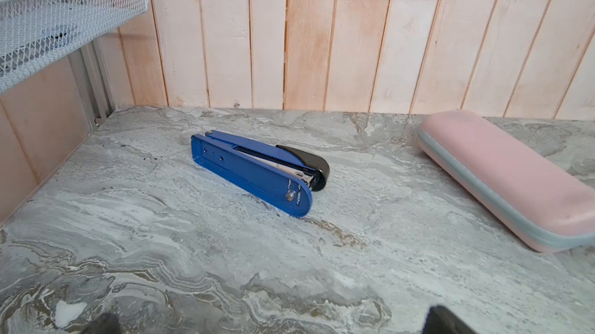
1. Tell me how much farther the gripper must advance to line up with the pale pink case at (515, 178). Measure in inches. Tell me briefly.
6.6 inches.
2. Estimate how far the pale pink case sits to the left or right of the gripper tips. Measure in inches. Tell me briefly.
For the pale pink case: 8.3 inches right.
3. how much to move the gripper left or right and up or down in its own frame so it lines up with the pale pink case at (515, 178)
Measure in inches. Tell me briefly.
Shift 8.3 inches right and 2.3 inches down.
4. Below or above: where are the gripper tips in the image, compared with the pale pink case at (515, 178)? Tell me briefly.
In the image, the gripper tips are below the pale pink case at (515, 178).
